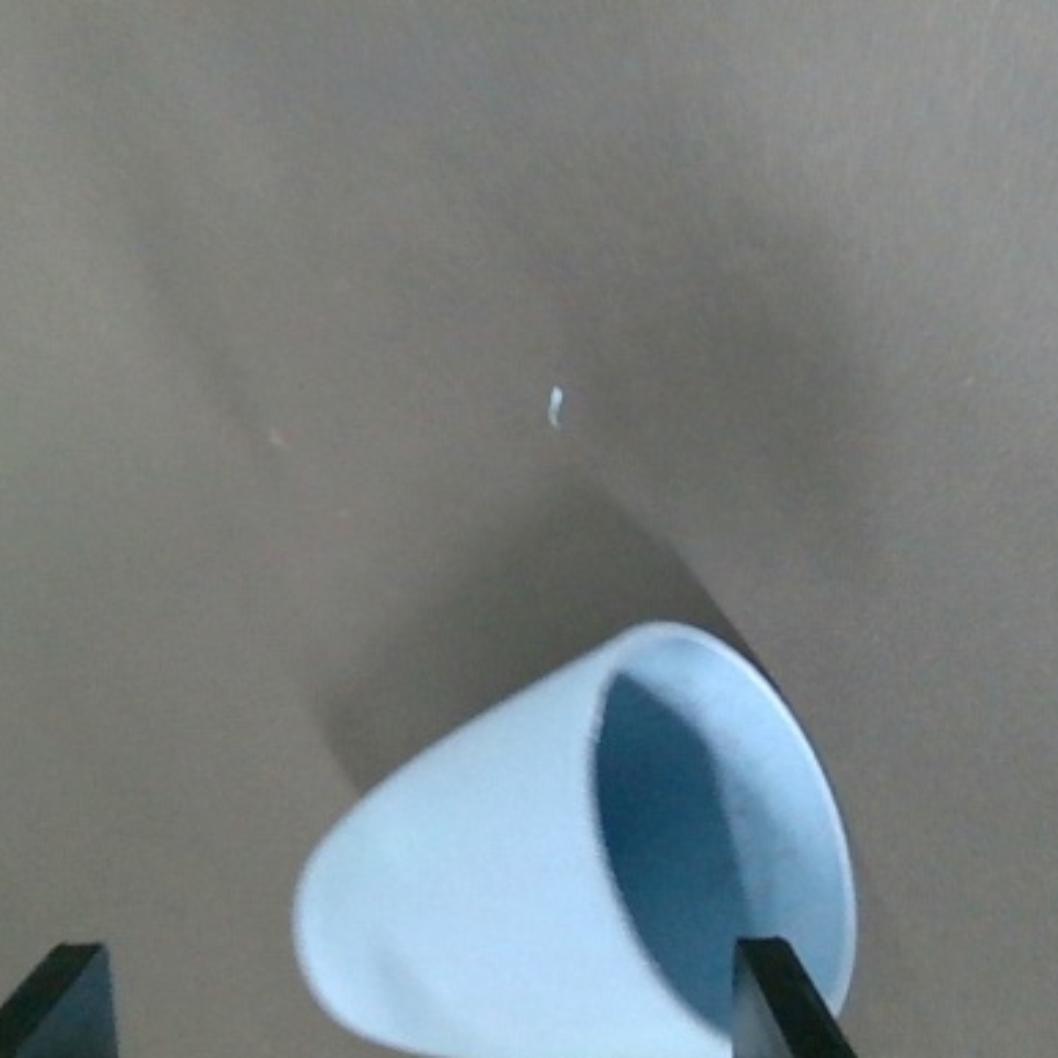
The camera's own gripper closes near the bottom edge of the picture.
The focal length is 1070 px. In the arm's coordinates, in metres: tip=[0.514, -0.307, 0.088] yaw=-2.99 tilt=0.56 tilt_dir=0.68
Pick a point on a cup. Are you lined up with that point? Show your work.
Cup: at (535, 897)
Where the gripper would land: (507, 913)
Error right in the picture ~ 0.005 m
Error up in the picture ~ 0.006 m
Picture right, in the arm's axes = (cos(yaw), sin(yaw)) = (cos(-2.99), sin(-2.99)) = (-0.989, -0.151)
Picture up, in the arm's axes = (-sin(yaw), cos(yaw)) = (0.151, -0.989)
Move = error right * picture right + error up * picture up = 0.005 * (-0.989, -0.151) + 0.006 * (0.151, -0.989) = (-0.004, -0.007) m
Target = tip + move = (0.514, -0.307) + (-0.004, -0.007) = (0.510, -0.314) m
Distance to move = sqrt((-0.004)**2 + (-0.007)**2) = 0.008 m
Lined up (within 0.02 m)? 0.008 < 0.02, so yes
